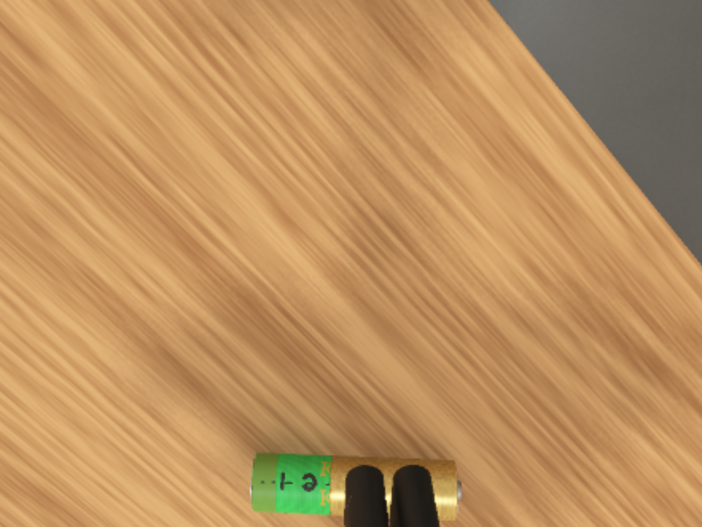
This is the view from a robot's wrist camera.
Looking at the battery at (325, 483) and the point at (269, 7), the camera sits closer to the point at (269, 7).
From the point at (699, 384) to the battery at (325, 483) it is 9 cm.
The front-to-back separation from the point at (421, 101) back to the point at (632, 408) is 3 cm.
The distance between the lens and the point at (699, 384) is 20 cm.
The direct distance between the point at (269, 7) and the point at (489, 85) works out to 5 cm.
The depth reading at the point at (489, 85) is 17 cm.
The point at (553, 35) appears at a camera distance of 17 cm.
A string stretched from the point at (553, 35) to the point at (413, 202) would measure 4 cm.
